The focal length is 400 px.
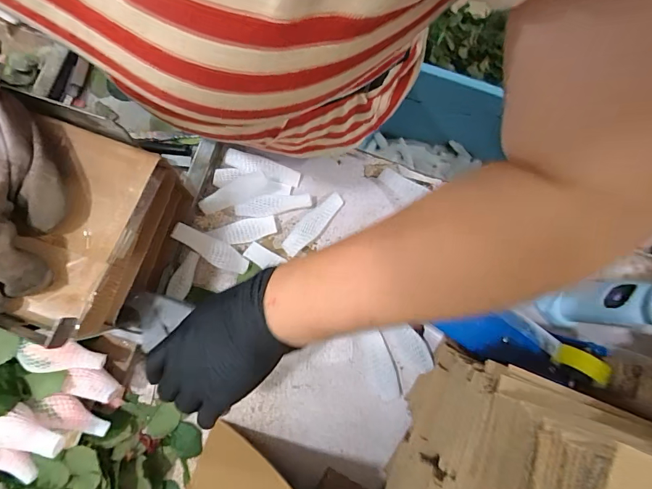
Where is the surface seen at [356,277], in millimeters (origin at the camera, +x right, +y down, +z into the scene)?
(17, 18, 230)

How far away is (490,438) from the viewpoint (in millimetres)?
272

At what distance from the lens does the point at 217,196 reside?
44.8cm

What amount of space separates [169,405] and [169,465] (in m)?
0.061

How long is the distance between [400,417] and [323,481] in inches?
4.18

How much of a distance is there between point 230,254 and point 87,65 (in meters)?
0.298

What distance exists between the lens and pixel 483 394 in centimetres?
32.1

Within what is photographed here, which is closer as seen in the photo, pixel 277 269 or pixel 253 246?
pixel 277 269

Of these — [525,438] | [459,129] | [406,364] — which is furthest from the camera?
[459,129]

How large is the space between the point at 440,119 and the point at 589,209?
127.1 cm

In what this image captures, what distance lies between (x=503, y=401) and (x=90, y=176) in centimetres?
33.3

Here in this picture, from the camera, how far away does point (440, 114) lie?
139.2 centimetres

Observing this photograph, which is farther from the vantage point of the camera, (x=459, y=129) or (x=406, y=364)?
(x=459, y=129)

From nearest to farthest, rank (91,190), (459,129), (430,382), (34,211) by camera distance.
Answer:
1. (34,211)
2. (91,190)
3. (430,382)
4. (459,129)

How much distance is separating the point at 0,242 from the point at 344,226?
0.326 metres

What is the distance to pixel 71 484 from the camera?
410 millimetres

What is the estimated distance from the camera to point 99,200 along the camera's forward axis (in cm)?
29.8

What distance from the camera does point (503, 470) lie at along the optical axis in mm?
248

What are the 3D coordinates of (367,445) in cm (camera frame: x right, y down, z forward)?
(4.5, 22.0, 45.7)

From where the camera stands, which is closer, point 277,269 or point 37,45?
point 277,269

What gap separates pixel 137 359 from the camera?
0.445m

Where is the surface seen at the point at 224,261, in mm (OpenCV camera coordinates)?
(-113, 18, 446)

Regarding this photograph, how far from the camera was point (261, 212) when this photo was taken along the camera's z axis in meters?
0.465
